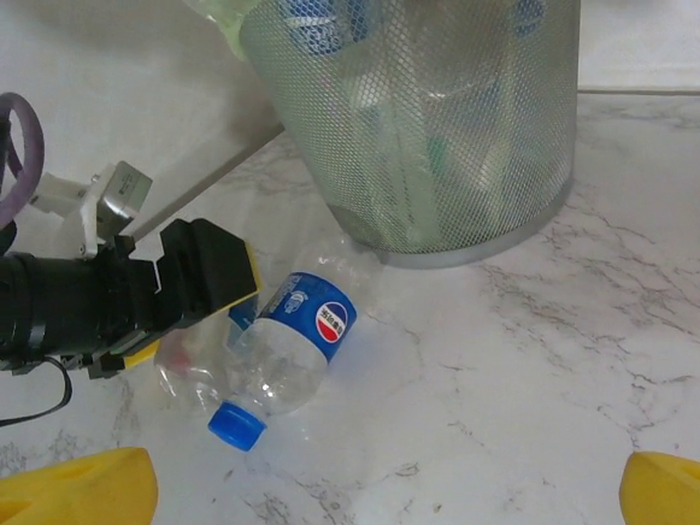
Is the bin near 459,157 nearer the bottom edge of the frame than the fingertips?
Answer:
No.
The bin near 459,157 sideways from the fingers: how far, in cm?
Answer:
Right by 4.4 cm.
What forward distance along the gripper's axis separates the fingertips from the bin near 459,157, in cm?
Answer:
24.0 cm.
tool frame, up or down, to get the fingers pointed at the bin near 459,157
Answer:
Up.
